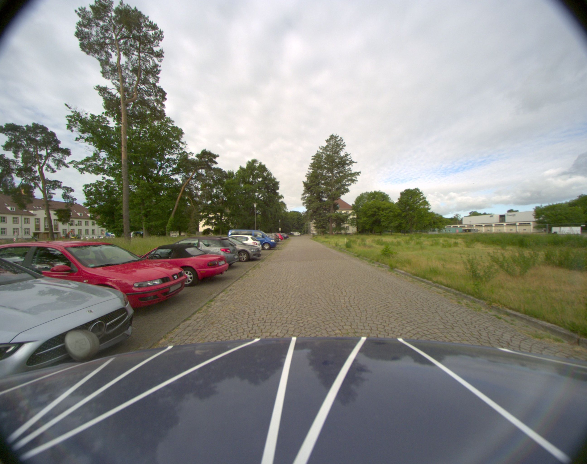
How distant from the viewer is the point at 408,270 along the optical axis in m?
8.30

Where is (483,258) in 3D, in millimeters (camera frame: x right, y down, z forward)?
(10242, 1311, 11153)

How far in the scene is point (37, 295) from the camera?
292cm

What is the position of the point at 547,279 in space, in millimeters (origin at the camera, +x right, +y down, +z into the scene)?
(7845, 1406, 6391)

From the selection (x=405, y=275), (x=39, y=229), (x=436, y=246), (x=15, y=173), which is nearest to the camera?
(x=405, y=275)

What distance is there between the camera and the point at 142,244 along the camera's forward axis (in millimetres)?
14498

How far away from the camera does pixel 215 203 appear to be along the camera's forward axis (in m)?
56.9

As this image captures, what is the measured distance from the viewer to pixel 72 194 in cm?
4032

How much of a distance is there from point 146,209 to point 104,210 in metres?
26.8

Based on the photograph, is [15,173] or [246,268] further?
[15,173]

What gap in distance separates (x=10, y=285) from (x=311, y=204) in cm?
5872

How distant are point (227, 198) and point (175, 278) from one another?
184ft

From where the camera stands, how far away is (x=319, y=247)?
76.9 ft

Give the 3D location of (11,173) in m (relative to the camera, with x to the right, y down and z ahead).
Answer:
(-47.60, -10.14, 34.67)

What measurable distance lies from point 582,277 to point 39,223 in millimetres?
125147

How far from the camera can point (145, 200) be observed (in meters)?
43.3

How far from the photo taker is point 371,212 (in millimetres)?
62610

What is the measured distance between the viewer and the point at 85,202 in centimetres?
5817

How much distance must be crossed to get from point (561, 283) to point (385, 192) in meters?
79.9

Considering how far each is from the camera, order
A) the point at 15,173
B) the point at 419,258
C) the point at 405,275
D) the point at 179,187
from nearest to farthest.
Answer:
the point at 405,275
the point at 419,258
the point at 15,173
the point at 179,187

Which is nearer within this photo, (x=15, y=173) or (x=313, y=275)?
(x=313, y=275)

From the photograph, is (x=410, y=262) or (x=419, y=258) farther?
(x=419, y=258)

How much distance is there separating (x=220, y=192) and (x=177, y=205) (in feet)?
53.8
